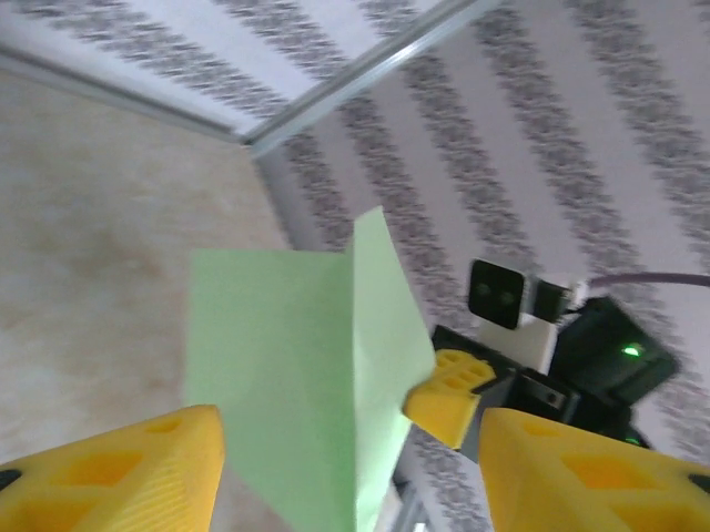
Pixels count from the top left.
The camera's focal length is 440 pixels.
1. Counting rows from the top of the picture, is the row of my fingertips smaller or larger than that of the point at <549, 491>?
smaller
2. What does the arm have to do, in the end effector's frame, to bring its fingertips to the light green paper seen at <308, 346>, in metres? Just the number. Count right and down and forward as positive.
[-0.022, 0.064, 0.118]
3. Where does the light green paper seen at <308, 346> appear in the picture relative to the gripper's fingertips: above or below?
above
